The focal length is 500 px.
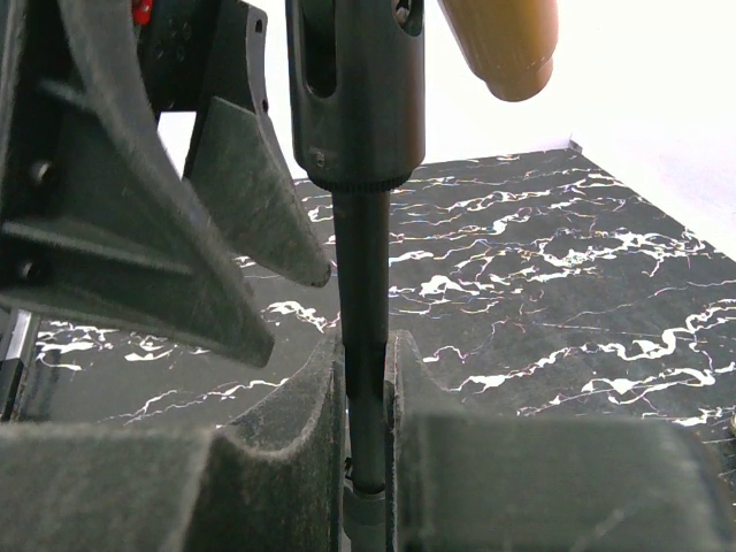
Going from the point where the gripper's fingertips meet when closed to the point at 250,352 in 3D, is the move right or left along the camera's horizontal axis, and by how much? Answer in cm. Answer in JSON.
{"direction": "left", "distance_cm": 3.7}

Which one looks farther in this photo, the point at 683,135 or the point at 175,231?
the point at 683,135

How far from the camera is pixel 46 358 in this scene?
0.412 metres

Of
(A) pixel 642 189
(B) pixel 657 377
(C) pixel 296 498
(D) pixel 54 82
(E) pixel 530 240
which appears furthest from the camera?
(A) pixel 642 189

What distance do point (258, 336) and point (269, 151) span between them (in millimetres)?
91

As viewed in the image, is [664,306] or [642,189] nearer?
[664,306]

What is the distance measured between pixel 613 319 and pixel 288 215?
0.365 meters

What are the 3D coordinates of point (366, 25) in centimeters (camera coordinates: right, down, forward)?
(0.0, -3.9, 7.9)

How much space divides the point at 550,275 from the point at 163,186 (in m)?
0.447

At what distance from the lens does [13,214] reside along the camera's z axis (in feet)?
0.451

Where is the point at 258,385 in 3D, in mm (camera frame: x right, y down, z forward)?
(-85, 85, 392)

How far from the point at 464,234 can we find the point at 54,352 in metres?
0.410

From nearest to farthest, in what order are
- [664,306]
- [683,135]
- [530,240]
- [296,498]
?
[296,498], [664,306], [530,240], [683,135]

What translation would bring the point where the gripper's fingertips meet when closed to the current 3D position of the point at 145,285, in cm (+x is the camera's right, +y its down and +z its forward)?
(-6.8, -1.6, 0.4)

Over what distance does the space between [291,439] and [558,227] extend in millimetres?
573

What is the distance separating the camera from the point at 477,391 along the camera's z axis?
0.389 metres

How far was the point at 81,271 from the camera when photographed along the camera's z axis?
0.155 meters

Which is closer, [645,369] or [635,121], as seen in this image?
[645,369]

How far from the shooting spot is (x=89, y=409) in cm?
37.3

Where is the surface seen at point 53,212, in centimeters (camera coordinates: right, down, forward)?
(-9.0, -1.8, 14.8)

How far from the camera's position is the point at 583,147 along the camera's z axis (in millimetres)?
771

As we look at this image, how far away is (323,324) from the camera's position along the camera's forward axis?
447 mm

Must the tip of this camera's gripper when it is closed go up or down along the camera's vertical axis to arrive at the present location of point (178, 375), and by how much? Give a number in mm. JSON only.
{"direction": "down", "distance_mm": 59}

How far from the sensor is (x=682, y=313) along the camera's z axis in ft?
1.529

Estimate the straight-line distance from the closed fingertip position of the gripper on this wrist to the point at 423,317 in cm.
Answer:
31.2

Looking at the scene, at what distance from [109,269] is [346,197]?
0.311 ft

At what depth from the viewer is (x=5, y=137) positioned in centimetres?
12.7
